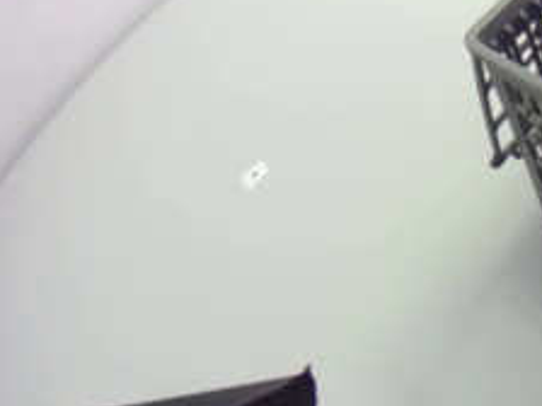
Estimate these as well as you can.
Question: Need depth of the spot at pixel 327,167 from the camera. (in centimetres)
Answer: 31.9 centimeters

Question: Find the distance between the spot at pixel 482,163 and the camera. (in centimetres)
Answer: 25.9 centimeters

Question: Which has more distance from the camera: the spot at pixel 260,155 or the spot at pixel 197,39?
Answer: the spot at pixel 197,39

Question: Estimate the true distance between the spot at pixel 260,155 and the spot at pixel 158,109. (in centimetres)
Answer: 16.0 centimeters

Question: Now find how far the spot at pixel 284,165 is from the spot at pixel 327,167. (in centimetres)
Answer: 3.4 centimeters

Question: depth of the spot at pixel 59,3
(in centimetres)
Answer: 58.9 centimeters

